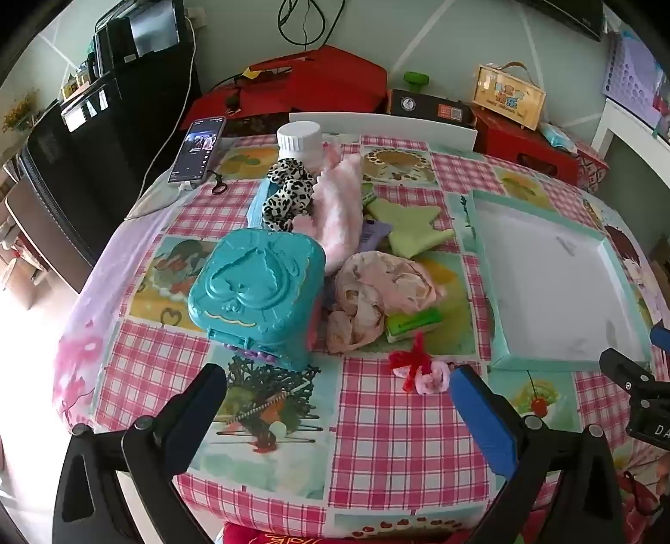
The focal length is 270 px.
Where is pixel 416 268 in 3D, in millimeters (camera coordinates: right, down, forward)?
(65, -4, 204)

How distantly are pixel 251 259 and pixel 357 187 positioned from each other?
150 millimetres

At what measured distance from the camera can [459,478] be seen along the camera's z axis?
0.437ft

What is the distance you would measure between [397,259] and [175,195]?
368 mm

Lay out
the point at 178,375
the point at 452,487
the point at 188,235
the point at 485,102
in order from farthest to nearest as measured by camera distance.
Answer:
the point at 485,102 > the point at 188,235 > the point at 178,375 > the point at 452,487

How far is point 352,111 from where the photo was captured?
479 millimetres

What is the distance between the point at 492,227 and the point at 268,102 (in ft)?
1.75

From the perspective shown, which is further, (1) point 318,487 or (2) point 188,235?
(2) point 188,235

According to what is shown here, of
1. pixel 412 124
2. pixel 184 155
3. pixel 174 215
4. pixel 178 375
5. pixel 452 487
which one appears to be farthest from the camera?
pixel 412 124

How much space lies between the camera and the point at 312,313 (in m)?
0.16

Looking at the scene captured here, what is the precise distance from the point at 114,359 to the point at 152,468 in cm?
25.0

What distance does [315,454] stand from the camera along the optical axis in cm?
15.6

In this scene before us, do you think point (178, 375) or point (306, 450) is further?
point (178, 375)

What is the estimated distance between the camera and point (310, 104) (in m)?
0.48

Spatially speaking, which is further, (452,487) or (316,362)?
(316,362)

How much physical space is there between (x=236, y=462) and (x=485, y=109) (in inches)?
36.07

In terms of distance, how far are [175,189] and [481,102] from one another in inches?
30.74

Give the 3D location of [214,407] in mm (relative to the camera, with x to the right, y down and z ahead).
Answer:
(-43, 47, 77)

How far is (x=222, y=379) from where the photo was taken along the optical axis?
0.09 metres

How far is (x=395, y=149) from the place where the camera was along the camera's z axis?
0.42 meters

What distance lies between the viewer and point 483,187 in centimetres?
36.4

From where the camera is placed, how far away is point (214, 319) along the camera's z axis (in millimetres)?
140

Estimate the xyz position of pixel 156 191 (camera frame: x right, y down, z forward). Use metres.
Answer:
(-0.314, -0.148, 0.374)
